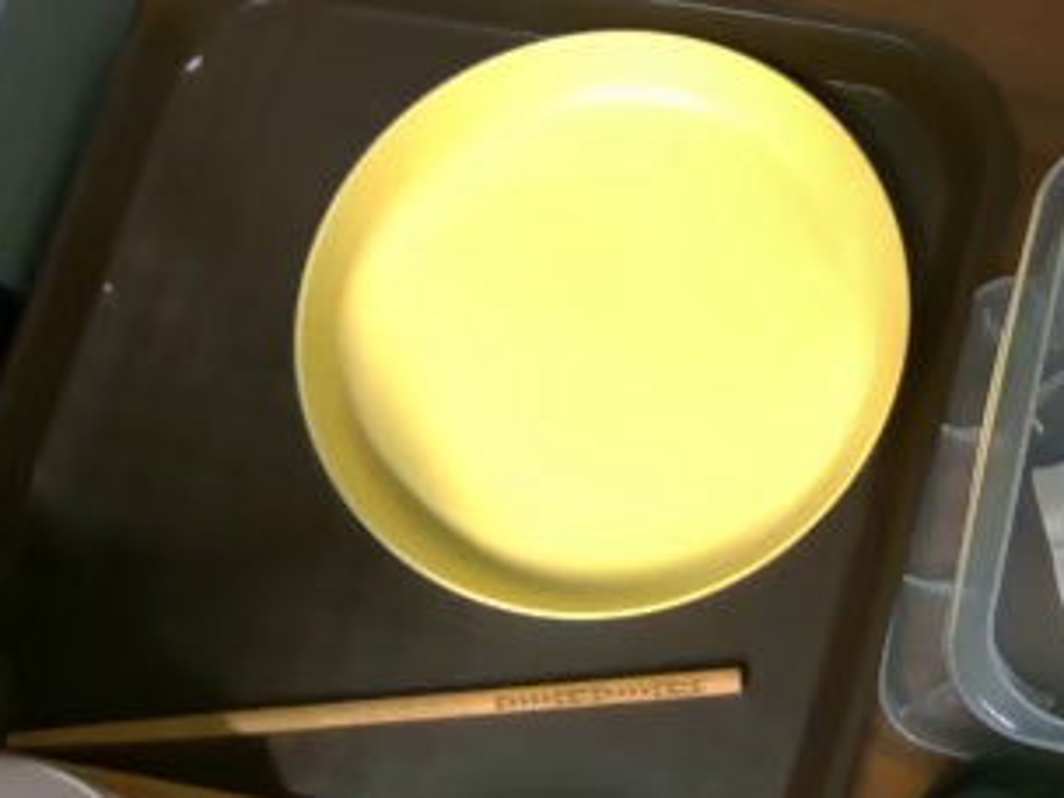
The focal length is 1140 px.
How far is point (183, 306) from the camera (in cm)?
39.5
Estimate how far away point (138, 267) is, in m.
0.402
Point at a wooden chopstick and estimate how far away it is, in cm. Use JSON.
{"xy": [603, 691], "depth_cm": 33.8}
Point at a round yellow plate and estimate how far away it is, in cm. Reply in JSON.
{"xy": [603, 302], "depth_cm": 36.1}
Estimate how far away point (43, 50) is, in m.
0.387
